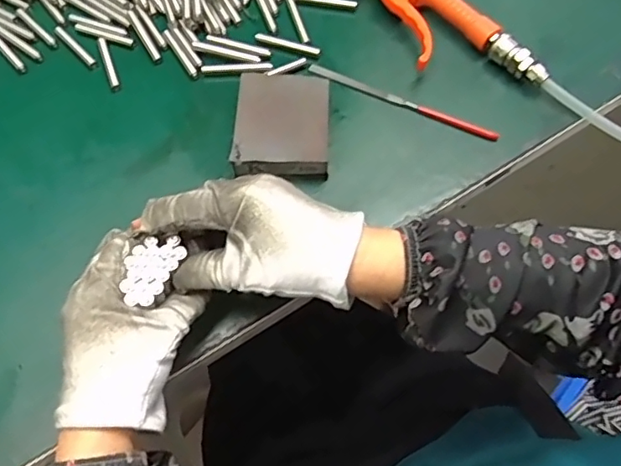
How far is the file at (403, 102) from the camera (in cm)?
44.8
